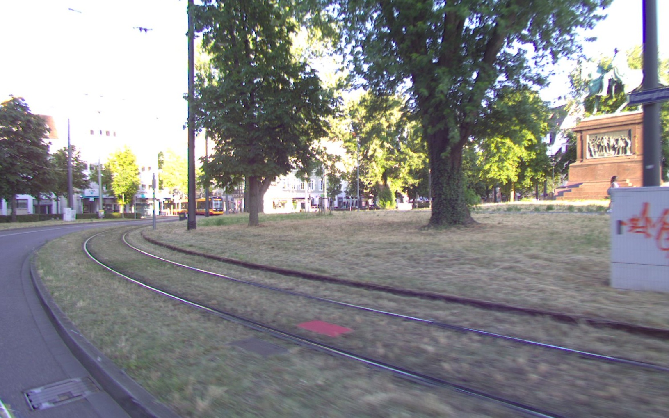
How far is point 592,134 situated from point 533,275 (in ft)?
95.0

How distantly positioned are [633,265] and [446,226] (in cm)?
789

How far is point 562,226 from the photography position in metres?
12.9

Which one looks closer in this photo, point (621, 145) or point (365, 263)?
point (365, 263)

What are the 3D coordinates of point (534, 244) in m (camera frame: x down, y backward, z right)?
(0.76, -9.10, 4.41)

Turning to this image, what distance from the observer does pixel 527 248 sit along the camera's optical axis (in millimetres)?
8417

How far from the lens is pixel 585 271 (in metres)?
6.38

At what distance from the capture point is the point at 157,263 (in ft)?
34.2

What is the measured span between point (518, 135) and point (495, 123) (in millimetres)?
1003

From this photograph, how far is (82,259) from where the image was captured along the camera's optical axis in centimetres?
1151

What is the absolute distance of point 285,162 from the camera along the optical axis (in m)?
19.8

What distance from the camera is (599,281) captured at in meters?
5.84

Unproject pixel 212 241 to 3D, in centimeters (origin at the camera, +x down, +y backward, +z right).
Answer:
(106, -1372, -411)

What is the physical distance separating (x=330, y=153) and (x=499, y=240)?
676 inches

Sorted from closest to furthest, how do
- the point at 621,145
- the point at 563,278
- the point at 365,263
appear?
1. the point at 563,278
2. the point at 365,263
3. the point at 621,145

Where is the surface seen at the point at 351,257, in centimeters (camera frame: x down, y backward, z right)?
(100, -866, 36)

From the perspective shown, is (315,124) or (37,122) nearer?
(315,124)

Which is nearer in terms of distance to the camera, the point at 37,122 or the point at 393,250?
the point at 393,250

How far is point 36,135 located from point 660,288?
157 ft

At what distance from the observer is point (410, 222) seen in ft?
57.7

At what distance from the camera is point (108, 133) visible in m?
70.6

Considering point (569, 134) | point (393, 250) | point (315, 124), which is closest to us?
point (393, 250)

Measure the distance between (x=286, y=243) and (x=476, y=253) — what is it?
5559 millimetres
